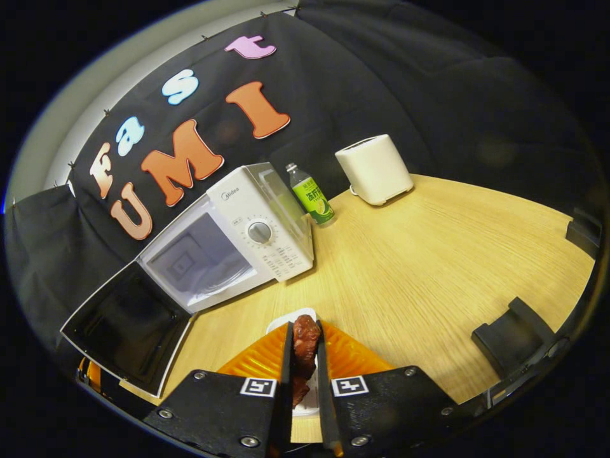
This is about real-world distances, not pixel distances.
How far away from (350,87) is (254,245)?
30.61 inches

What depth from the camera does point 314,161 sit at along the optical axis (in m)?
0.743

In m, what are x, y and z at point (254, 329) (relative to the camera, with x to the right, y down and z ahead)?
(-0.094, 0.211, 0.324)

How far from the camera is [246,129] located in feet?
2.217

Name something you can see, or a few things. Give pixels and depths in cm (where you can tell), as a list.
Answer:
- white microwave (250, 235): 35.0 cm
- white dish (306, 401)
- green bottle (309, 194): 53.0 cm
- black holder (513, 330)
- white toaster (375, 168): 41.8 cm

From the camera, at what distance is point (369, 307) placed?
0.782 feet

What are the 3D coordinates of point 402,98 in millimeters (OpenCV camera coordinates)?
(395, -600, 577)

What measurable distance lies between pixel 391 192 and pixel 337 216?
0.198m

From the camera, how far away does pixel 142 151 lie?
2.131ft

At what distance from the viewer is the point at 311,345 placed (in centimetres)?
10.5

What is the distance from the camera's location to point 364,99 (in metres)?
0.626

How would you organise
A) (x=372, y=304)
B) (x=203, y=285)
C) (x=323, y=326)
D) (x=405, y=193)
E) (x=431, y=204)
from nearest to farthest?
(x=323, y=326) → (x=372, y=304) → (x=431, y=204) → (x=405, y=193) → (x=203, y=285)

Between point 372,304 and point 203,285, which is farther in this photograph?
point 203,285

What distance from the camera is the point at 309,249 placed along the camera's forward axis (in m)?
0.407

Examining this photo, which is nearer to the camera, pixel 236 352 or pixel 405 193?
pixel 236 352

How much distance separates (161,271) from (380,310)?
21.80 inches

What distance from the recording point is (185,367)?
28.4 centimetres

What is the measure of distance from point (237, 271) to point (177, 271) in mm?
213
